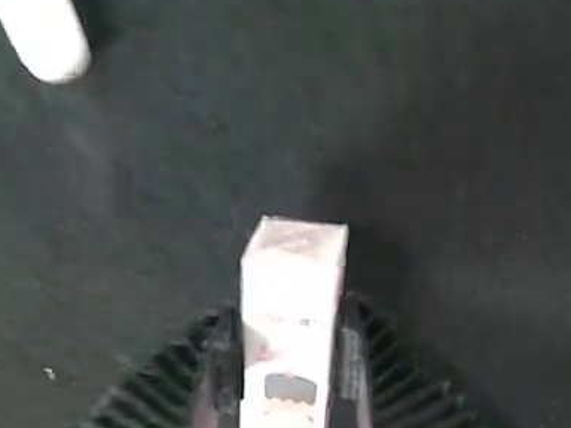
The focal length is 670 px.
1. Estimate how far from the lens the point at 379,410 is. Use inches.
3.9 inches.
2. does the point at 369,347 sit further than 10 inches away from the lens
No.
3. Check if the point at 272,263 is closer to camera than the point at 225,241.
Yes.
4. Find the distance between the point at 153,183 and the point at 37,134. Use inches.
1.0 inches.
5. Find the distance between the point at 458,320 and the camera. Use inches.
5.7 inches.
